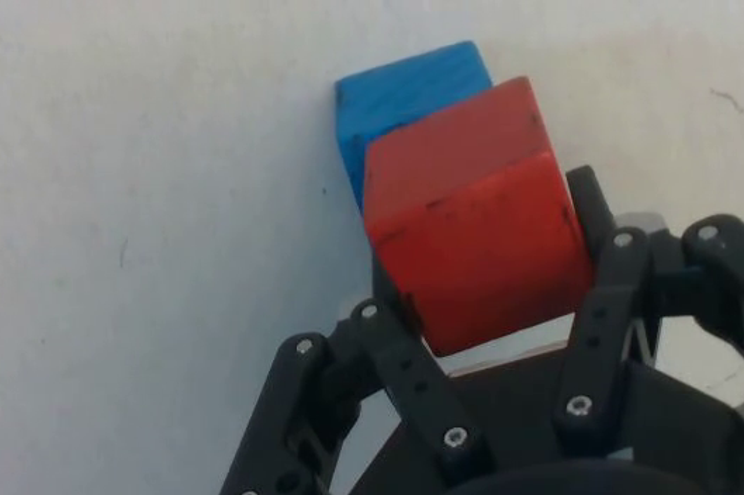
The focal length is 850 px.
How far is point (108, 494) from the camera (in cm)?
41.1
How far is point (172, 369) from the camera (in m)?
0.37
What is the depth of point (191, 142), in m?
0.30
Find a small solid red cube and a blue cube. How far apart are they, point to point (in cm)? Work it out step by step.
Small solid red cube: pixel (473, 228), depth ~ 19.1 cm
Blue cube: pixel (388, 97), depth ~ 26.6 cm
Offset across the image ~ 5.5 cm
Depth offset = 26.6 - 19.1 = 7.5 cm
Distance = sqrt(offset across the image**2 + depth offset**2) = sqrt(5.5**2 + 7.5**2) = 9.3 cm
